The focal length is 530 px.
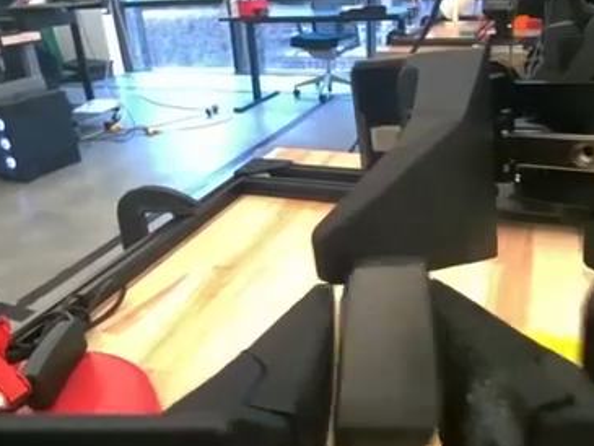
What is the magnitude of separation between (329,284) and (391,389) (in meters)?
0.033

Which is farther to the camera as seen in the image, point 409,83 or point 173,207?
point 173,207

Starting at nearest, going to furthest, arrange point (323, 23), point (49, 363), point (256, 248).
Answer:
point (49, 363) < point (256, 248) < point (323, 23)

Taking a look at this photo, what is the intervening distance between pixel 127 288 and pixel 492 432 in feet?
1.561

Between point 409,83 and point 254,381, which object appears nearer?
point 254,381

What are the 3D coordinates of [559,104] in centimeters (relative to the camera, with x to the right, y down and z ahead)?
(7.3, -3.3, 14.0)

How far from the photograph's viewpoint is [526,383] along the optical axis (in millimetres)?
63

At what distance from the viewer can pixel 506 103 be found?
14.9cm

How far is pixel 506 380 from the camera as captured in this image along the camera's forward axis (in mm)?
63

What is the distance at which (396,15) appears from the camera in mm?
3700

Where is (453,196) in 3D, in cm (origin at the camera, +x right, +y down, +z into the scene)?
(3.8, -0.7, 12.6)

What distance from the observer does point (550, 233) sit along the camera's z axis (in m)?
0.535

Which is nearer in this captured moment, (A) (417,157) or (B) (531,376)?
(B) (531,376)

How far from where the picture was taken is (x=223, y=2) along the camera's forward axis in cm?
471.6

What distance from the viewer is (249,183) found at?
2.293ft

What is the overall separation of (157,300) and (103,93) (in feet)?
15.932

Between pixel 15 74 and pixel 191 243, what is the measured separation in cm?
354.0

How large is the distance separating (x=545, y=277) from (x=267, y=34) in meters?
4.749

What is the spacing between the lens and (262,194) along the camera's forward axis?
69.1 cm

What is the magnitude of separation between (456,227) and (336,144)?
11.274 feet

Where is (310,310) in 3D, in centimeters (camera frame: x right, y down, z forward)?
(0.2, 1.5, 9.0)

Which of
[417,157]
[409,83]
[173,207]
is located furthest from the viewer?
[173,207]

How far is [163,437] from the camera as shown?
3.5cm
